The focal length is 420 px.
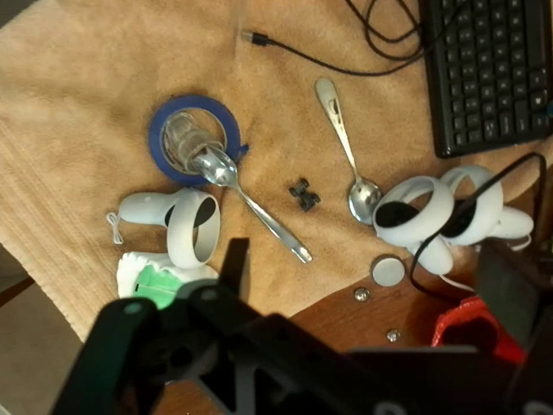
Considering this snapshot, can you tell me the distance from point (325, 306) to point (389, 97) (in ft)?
0.94

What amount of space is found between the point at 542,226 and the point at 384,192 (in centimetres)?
20.5

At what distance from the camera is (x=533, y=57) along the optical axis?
1.558 ft

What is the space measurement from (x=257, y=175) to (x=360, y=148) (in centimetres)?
13.4

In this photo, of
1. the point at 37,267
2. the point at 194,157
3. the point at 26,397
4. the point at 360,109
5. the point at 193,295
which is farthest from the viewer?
the point at 26,397

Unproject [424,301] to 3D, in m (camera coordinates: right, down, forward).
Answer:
(0.201, 0.127, 0.571)

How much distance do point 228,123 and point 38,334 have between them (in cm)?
138.5

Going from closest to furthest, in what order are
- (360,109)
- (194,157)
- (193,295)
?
(193,295), (194,157), (360,109)

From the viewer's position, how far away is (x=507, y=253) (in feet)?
0.46

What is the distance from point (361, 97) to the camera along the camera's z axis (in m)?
0.51

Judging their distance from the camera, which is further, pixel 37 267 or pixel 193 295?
pixel 37 267

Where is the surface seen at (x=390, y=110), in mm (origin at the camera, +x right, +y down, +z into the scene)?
(138, -117, 510)

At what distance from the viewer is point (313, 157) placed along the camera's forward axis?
52.6 centimetres

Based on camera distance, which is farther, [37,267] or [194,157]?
[37,267]

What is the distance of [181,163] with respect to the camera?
522 mm

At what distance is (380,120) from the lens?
1.684 ft

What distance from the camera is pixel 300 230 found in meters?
0.55

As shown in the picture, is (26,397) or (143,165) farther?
(26,397)

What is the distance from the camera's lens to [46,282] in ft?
1.93

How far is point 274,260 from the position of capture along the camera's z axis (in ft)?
1.84

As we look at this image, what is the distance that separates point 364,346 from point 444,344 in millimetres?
109

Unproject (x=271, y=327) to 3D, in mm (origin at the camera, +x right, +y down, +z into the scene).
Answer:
(-1, 27, 93)

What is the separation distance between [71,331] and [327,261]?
127.7 cm
